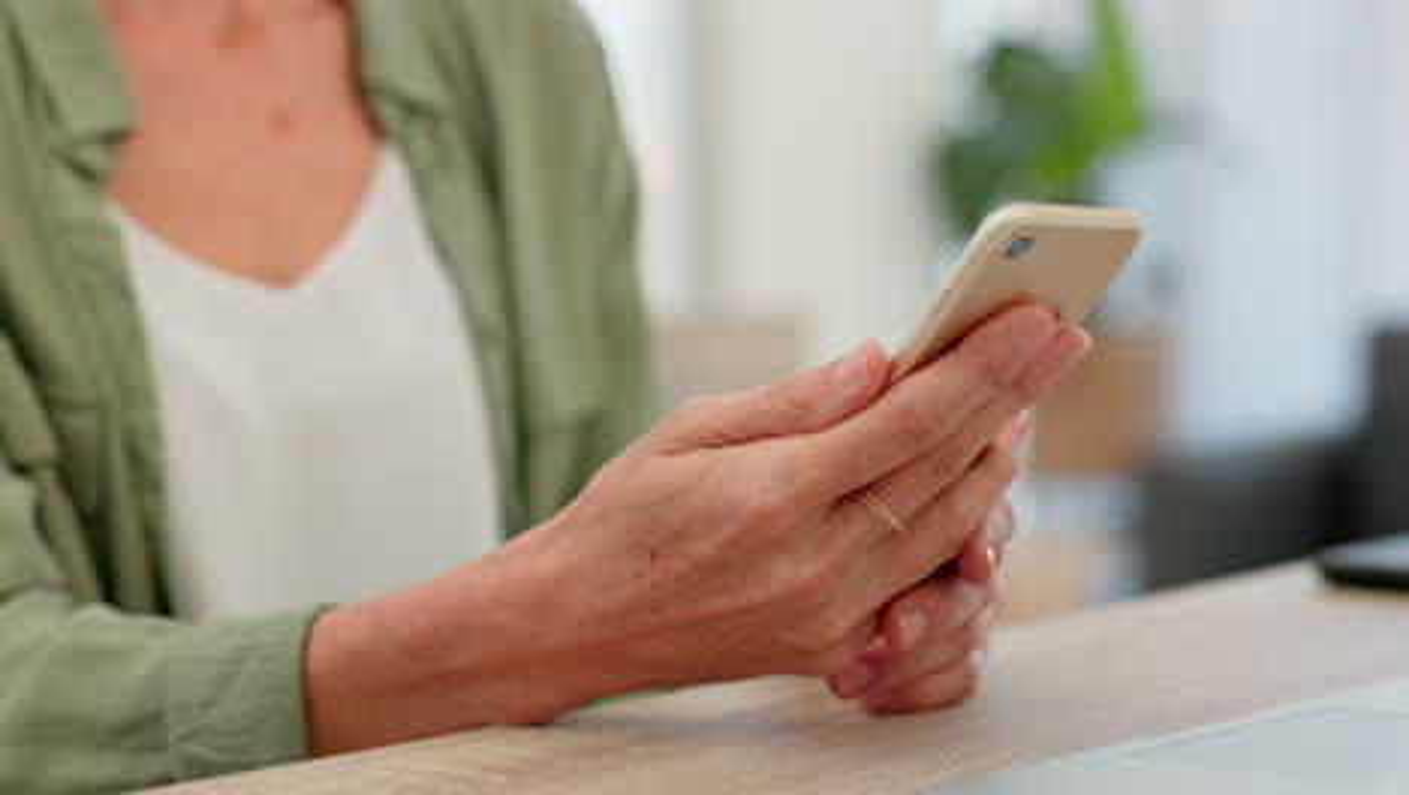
The white top at x=317, y=420 is at a depth of 117 cm.
